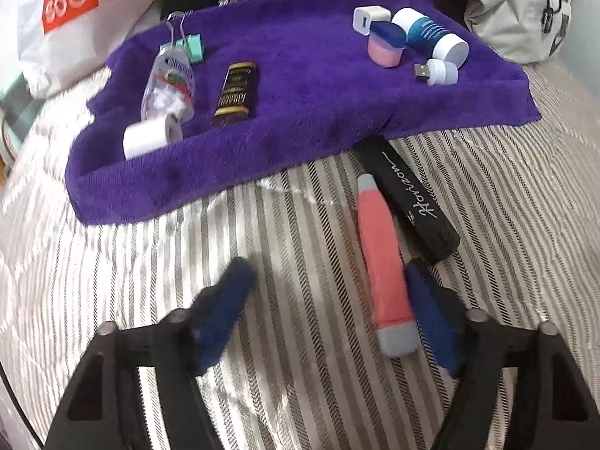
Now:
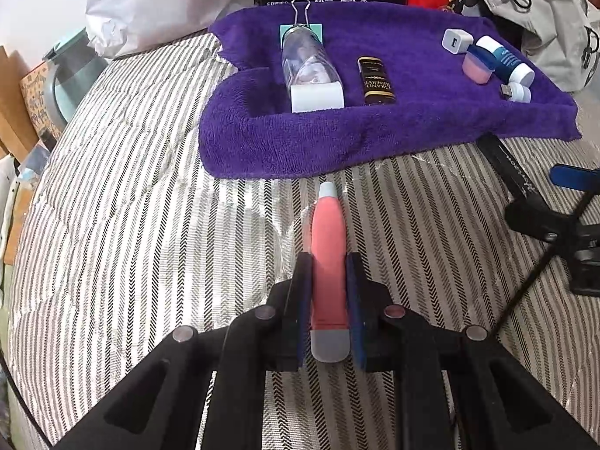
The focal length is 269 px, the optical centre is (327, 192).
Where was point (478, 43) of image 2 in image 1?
[393, 18]
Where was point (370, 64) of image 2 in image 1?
[236, 72]
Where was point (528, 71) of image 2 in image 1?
[457, 43]
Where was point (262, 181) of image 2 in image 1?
[113, 227]
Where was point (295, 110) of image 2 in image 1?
[126, 156]
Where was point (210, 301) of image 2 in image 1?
[81, 335]
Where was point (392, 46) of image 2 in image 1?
[285, 41]
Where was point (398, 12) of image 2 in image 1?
[302, 0]
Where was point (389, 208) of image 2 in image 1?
[212, 254]
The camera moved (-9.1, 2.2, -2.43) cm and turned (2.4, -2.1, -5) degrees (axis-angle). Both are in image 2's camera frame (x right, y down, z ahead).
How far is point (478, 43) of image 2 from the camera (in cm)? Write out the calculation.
Match in image 1: (393, 18)
Lens distortion: too large to triangulate
Estimated depth ~ 24.7 cm
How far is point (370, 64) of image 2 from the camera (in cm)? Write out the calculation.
Match in image 1: (236, 72)
Lens distortion: too large to triangulate
Estimated depth ~ 21.0 cm
